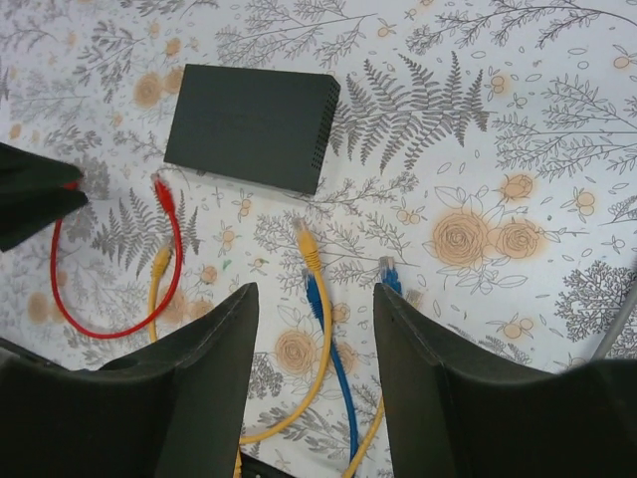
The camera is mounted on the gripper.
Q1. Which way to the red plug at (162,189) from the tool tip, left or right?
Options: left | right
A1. left

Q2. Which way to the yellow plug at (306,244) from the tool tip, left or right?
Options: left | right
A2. left

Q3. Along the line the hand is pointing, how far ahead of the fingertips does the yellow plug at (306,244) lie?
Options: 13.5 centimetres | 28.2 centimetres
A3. 13.5 centimetres

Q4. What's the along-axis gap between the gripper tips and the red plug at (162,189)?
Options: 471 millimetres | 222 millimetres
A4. 222 millimetres

